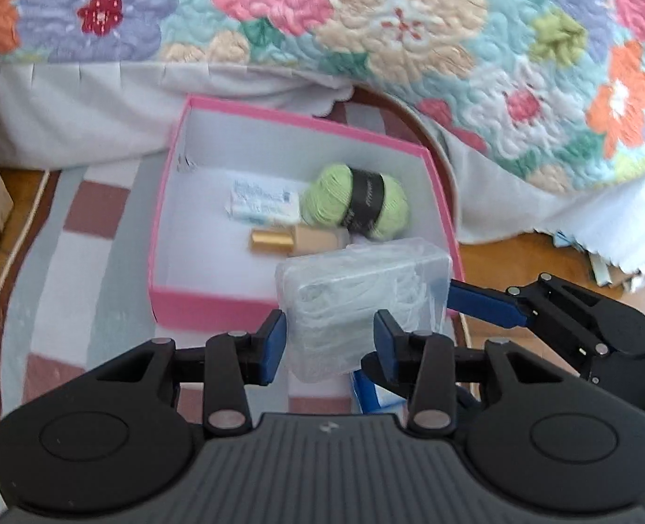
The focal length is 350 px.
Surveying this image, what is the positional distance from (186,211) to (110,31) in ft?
0.711

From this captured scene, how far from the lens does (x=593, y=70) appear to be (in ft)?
0.766

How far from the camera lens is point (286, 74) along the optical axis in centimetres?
36.8

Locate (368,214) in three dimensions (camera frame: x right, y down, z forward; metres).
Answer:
(0.051, -0.053, 0.384)

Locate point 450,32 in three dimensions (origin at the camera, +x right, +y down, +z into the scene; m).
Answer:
(0.119, -0.212, 0.257)

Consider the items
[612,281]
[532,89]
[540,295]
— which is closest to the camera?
[540,295]

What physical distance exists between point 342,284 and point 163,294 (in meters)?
0.140

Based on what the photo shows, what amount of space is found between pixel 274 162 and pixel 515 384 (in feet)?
1.249

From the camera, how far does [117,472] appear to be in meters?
0.044

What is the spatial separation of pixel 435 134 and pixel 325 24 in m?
0.195

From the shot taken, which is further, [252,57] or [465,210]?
[465,210]

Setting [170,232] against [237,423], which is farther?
[170,232]

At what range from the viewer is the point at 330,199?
0.380 meters

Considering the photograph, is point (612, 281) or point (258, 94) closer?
point (258, 94)

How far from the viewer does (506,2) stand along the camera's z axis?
0.216 meters

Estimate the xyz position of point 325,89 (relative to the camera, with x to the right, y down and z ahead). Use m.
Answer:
(0.003, -0.216, 0.402)

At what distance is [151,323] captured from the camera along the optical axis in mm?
306

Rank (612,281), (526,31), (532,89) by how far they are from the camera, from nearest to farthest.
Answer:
(526,31), (532,89), (612,281)

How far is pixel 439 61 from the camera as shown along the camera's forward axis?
294 millimetres

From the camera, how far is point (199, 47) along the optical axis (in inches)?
12.20

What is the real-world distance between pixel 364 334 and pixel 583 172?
1.301ft

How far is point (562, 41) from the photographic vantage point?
0.738 feet

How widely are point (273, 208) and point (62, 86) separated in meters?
0.278
